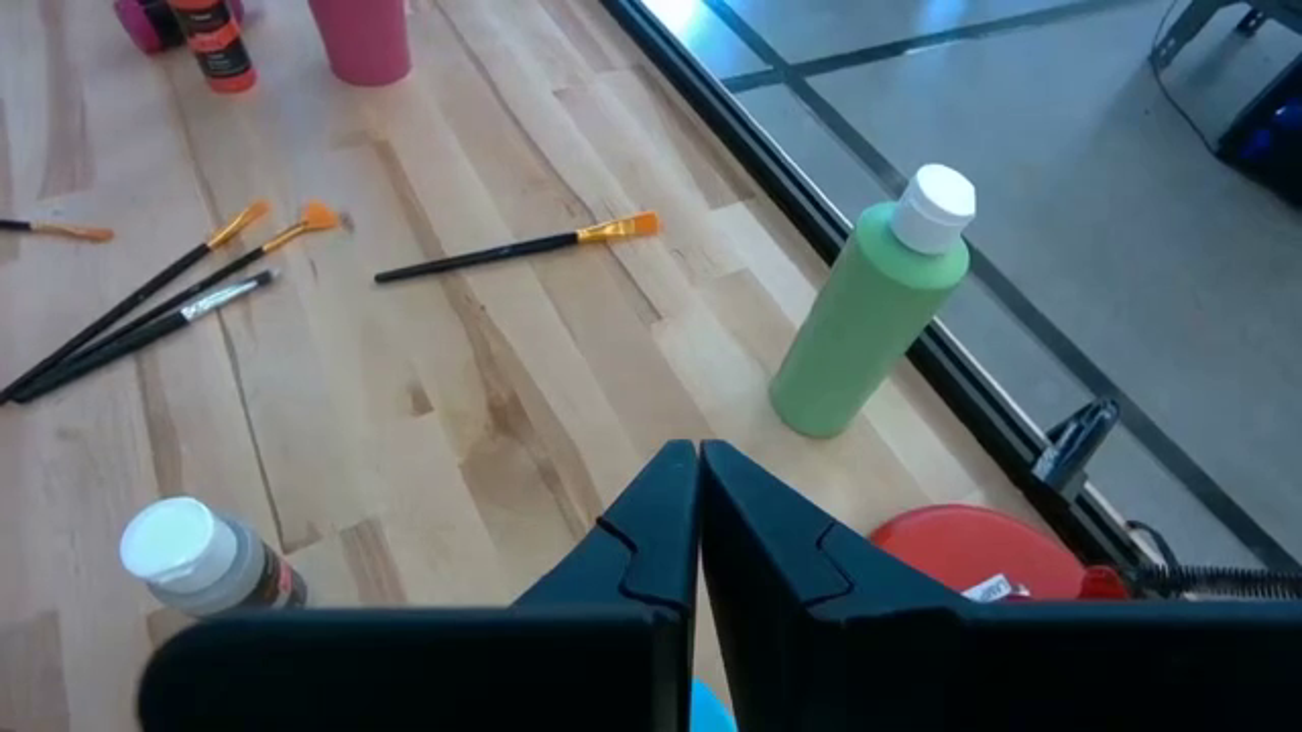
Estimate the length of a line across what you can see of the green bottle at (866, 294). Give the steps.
Physical size ≈ 4.6 cm
Opposite edges: (833, 272), (921, 331)
Size in the image = √((921 - 833)² + (331 - 272)²) = 106 px
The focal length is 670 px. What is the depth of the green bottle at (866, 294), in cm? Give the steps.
Distance = focal length · physical size / size in the image = 670 · 4.6 / 106 = 29.1 cm
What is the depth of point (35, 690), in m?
0.266
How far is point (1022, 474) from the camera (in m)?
0.368
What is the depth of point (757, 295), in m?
0.428
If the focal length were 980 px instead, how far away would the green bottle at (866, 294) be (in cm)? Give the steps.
Distance = focal length · physical size / size in the image = 980 · 4.6 / 106 = 42.5 cm
